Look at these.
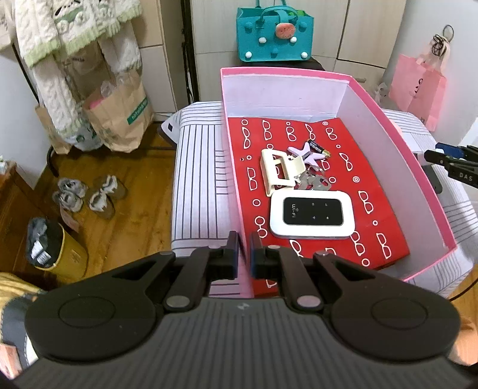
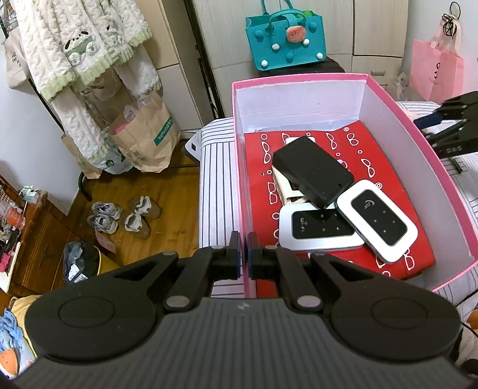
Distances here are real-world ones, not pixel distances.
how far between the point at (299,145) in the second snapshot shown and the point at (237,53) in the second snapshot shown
about 848 mm
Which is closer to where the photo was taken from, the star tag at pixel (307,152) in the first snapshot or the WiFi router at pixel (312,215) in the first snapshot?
the WiFi router
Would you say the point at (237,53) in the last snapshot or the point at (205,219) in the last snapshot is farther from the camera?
the point at (237,53) in the last snapshot
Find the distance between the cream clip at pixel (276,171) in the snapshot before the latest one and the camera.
about 269 mm
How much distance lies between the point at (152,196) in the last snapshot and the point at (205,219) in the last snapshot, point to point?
about 1054 mm
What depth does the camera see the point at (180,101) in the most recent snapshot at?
about 1213 mm
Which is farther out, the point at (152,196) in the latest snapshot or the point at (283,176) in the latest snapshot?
the point at (152,196) in the latest snapshot
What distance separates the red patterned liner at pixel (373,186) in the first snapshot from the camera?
about 271 mm
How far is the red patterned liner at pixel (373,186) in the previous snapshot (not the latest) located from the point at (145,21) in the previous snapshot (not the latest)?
about 1177 mm
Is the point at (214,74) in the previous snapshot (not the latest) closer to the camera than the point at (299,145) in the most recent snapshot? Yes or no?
no
